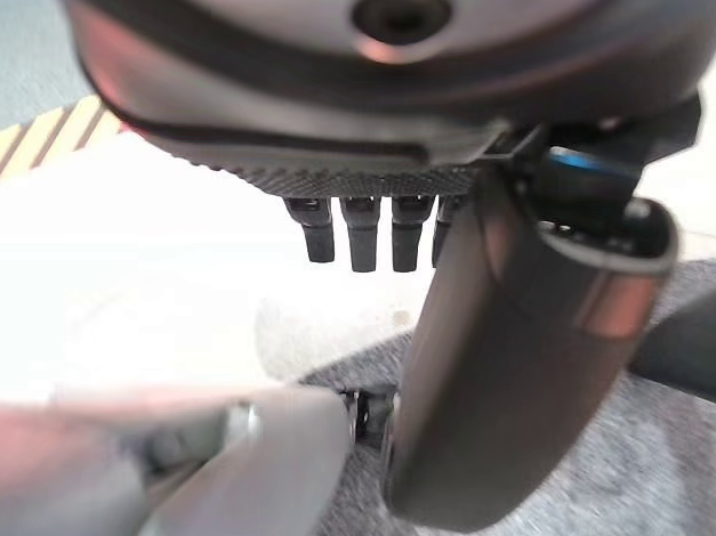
[request] From where this photo was taken, how far away is point (626, 462) in cm? Round it. Write numbers in words.
[reply] Thirty-eight centimetres.
[request] Point (700, 411) is how far from point (626, 462) in cm? Round it. Write numbers in words.
[reply] Thirteen centimetres.
[request] Estimate the camera's range to point (56, 449). Give it in cm. Round it. Write numbers in words.
[reply] Eight centimetres.
[request] Of the two, point (369, 238) and point (700, 411), which one is farther back?
[reply] Point (700, 411).
[request] Depth order question: does point (25, 486) come after point (113, 415) going away from the camera? Return a boolean.
[reply] False
[request] How far from the camera would you say point (474, 511) is in cm? Round it. Write numbers in words.
[reply] Seven centimetres.
